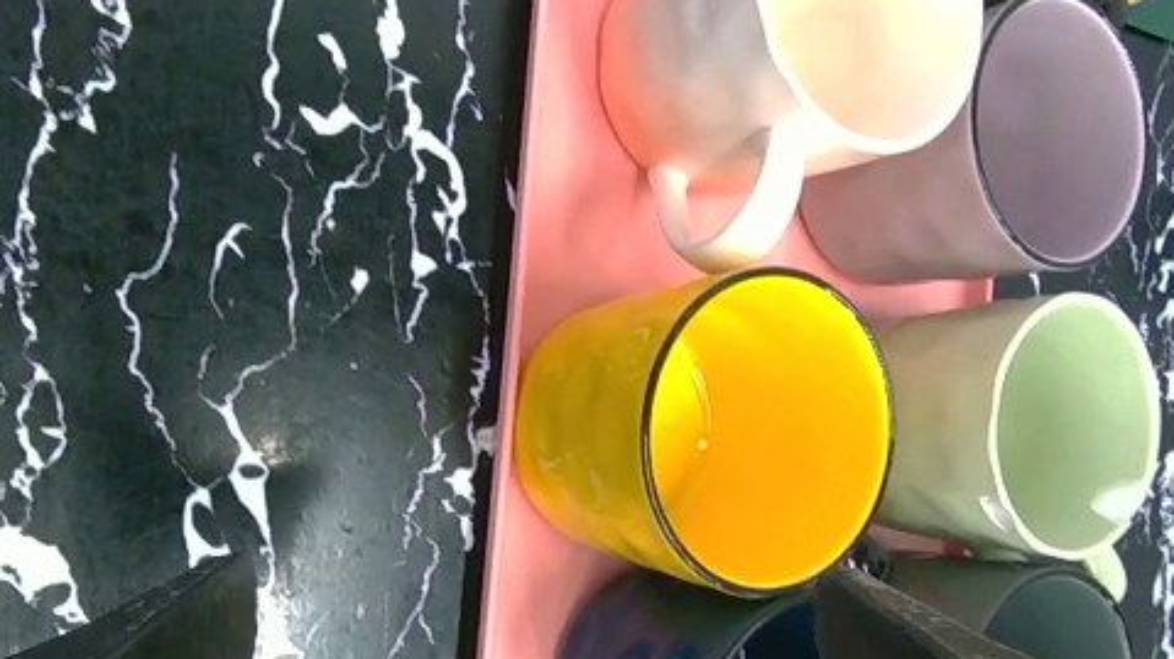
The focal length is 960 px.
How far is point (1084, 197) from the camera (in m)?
0.313
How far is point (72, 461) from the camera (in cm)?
25.5
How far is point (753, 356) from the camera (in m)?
0.302
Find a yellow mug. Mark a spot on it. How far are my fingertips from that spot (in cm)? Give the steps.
Where the fingertips would meet: at (540, 581), depth ~ 14.9 cm
Yellow mug: at (704, 422), depth ~ 33.3 cm
Ahead = object depth - fingertip depth = 33.3 - 14.9 = 18.4 cm
Right of the fingertips ~ 5.5 cm
Down from the fingertips ~ -3.1 cm
Straight-line distance = sqrt(ahead**2 + right**2 + down**2) = sqrt(18.4**2 + 5.5**2 + (-3.1)**2) = 19.5 cm
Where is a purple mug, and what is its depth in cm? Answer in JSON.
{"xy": [1025, 184], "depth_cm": 30.2}
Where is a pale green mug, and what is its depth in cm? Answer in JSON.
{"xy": [1025, 400], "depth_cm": 35.2}
